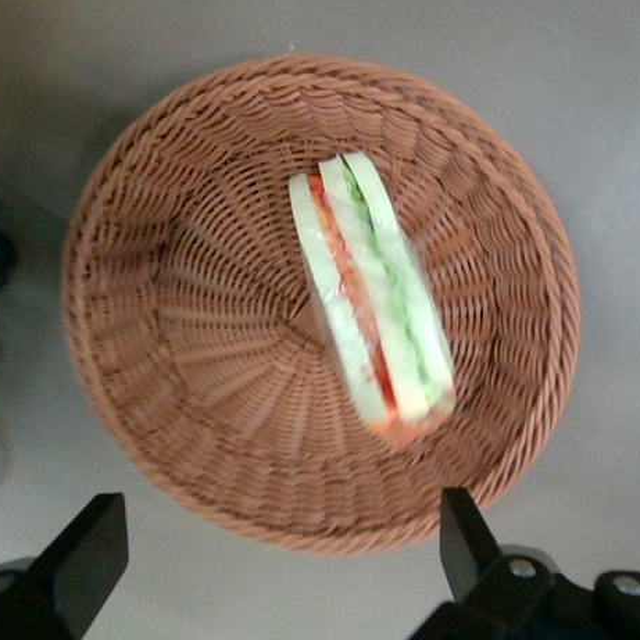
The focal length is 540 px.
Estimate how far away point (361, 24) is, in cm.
30.2
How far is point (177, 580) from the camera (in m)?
0.442
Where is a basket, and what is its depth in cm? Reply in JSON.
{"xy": [177, 376], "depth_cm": 36.7}
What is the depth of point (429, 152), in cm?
28.8
